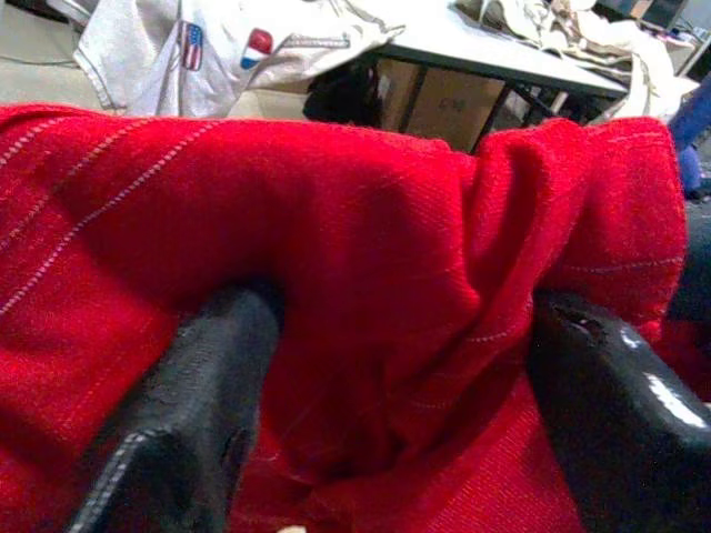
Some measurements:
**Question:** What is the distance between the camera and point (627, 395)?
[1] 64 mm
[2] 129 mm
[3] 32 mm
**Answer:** [1]

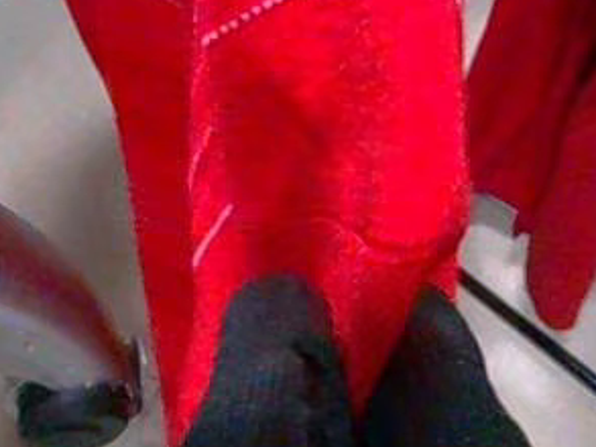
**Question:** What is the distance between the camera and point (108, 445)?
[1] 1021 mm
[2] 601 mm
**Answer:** [2]

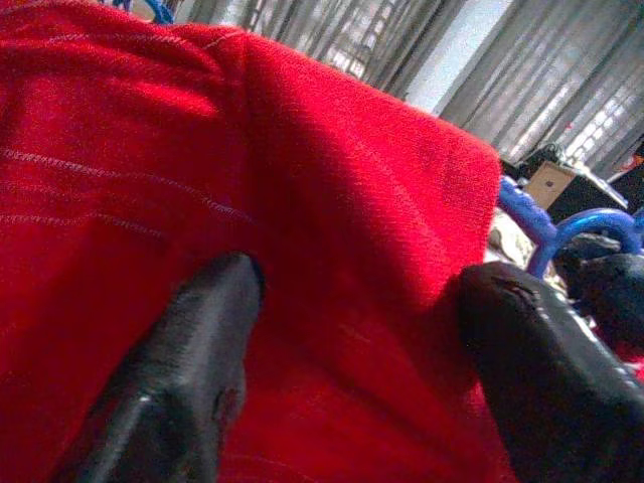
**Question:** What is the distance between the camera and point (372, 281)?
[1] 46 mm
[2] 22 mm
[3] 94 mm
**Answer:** [3]

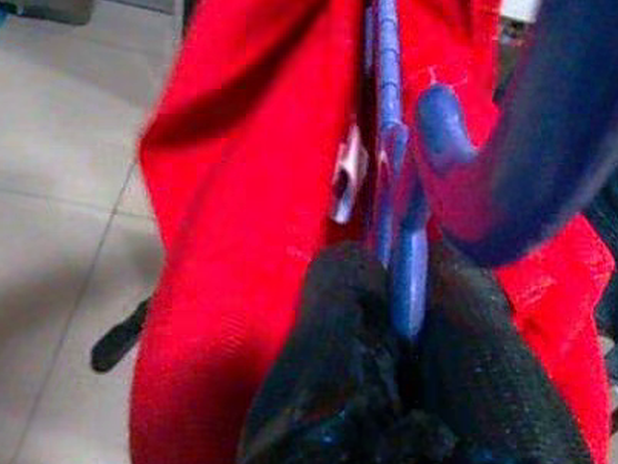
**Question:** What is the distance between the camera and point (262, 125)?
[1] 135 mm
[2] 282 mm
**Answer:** [1]

